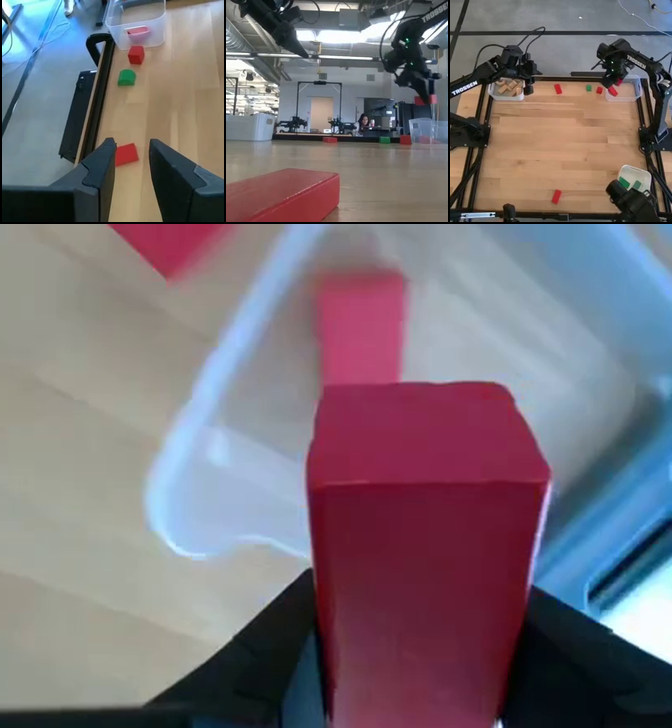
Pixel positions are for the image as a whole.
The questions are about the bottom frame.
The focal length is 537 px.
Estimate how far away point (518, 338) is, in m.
0.23
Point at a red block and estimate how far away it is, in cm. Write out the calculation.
Location: (361, 318)
Edge pixels: (316, 327), (403, 327)
Apparent span = 403 − 316 = 87 px
Actual span ≈ 3.1 cm
Distance = focal length × actual span ÷ apparent span = 537 × 3.1 ÷ 87 = 19.1 cm
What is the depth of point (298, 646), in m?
0.07
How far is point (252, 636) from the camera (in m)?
0.07
